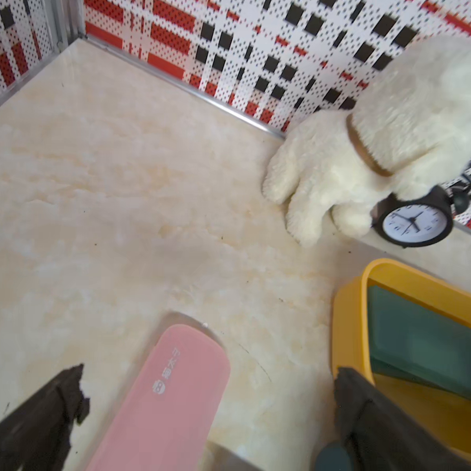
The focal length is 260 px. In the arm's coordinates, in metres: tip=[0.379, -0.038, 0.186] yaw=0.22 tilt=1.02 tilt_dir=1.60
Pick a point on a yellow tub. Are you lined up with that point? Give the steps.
Yellow tub: at (467, 426)
Spot straight below the gripper: (149, 390)
Offset right in the picture ~ 0.366 m
Offset up in the picture ~ -0.036 m
Picture right, in the arm's axes = (cos(yaw), sin(yaw)) = (cos(0.22), sin(0.22)) = (0.976, 0.218)
Picture up, in the arm's axes = (-sin(yaw), cos(yaw)) = (-0.218, 0.976)
Move = offset right * picture right + offset up * picture up = 0.366 * (0.976, 0.218) + (-0.036) * (-0.218, 0.976) = (0.365, 0.045) m
Goal = tip + move = (0.379, -0.038) + (0.365, 0.045) = (0.744, 0.007) m
Distance to move = sqrt(0.365**2 + 0.045**2) = 0.368 m
Lined up (within 0.02 m)? 0.368 >= 0.02, so no
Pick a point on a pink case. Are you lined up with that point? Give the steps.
Pink case: at (156, 437)
Spot straight below the gripper: (149, 390)
Offset right in the picture ~ 0.009 m
Offset up in the picture ~ -0.033 m
Picture right, in the arm's axes = (cos(yaw), sin(yaw)) = (cos(0.22), sin(0.22)) = (0.976, 0.218)
Picture up, in the arm's axes = (-sin(yaw), cos(yaw)) = (-0.218, 0.976)
Move = offset right * picture right + offset up * picture up = 0.009 * (0.976, 0.218) + (-0.033) * (-0.218, 0.976) = (0.016, -0.030) m
Goal = tip + move = (0.379, -0.038) + (0.016, -0.030) = (0.395, -0.068) m
Distance to move = sqrt(0.016**2 + (-0.030)**2) = 0.034 m
Lined up (within 0.02 m)? 0.034 >= 0.02, so no
